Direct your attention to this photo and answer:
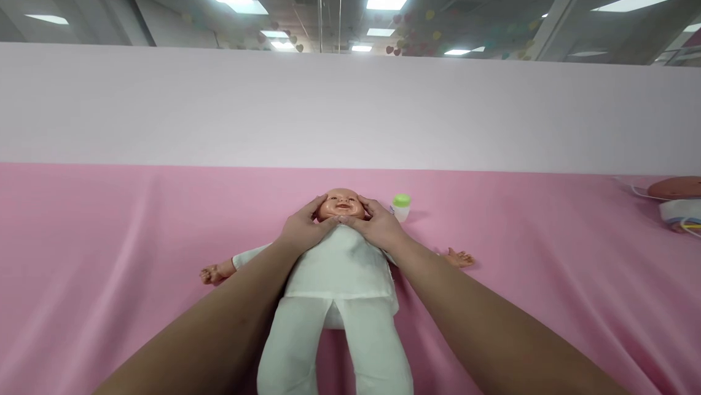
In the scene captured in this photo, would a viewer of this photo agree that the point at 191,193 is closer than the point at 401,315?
No

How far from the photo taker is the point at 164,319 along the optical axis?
27.3cm

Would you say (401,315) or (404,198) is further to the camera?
(404,198)

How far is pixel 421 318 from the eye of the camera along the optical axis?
31.1 centimetres

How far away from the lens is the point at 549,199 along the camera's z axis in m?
0.672

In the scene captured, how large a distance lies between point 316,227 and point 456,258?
0.269 m

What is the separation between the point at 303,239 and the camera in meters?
0.329

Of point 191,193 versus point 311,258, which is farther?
point 191,193

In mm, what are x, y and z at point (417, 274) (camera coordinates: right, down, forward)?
(96, 147, 297)

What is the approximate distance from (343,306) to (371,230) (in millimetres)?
152

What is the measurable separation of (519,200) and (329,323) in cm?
71.7

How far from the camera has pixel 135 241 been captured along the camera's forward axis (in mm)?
419

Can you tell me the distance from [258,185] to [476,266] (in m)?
0.703

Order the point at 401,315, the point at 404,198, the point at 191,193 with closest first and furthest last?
the point at 401,315 → the point at 404,198 → the point at 191,193

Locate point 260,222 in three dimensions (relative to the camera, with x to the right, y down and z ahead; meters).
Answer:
(-0.245, 0.089, 0.528)

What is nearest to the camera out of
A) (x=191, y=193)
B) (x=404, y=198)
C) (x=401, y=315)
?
(x=401, y=315)

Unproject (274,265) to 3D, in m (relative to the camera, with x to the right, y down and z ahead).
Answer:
(-0.111, 0.130, 0.285)

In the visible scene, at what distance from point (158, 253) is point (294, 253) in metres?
0.312

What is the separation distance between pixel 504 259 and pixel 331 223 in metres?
0.363

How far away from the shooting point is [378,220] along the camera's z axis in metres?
0.366

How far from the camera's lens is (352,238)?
35.7 cm

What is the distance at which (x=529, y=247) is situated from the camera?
1.492 feet

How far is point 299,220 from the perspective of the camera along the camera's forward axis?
0.347 metres
